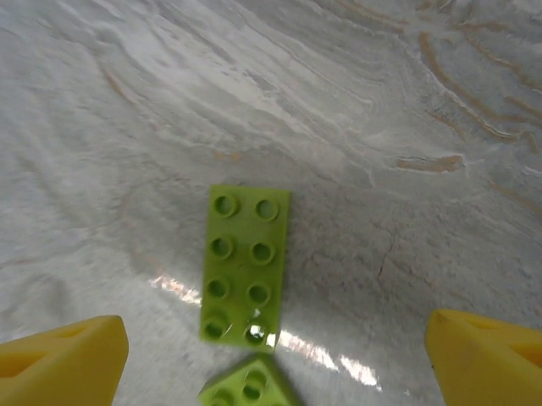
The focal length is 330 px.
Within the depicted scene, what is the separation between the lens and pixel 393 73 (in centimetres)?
12.8

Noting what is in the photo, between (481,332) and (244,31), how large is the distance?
0.433 ft

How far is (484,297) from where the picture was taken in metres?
0.124

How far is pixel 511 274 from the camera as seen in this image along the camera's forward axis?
12.3 cm

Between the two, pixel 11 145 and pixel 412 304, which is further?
pixel 11 145

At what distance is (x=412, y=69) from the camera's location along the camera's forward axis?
0.127 metres

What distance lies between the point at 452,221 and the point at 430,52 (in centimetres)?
6.5

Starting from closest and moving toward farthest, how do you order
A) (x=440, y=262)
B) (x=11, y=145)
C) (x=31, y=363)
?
(x=31, y=363), (x=440, y=262), (x=11, y=145)

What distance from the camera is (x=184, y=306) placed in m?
0.142

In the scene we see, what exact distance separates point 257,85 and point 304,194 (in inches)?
1.93

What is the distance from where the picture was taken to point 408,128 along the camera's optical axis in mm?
127

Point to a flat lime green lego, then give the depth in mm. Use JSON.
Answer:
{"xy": [246, 264], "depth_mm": 129}

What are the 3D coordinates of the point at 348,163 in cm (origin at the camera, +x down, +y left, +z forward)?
(-1.6, -3.0, 13.1)

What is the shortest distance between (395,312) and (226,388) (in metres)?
0.073

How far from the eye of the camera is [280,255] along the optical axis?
0.127m

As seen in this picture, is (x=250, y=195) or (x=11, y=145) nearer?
(x=250, y=195)

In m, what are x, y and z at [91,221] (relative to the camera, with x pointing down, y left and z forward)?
(0.008, 0.082, 0.148)

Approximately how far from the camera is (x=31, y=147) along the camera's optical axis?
6.00 inches
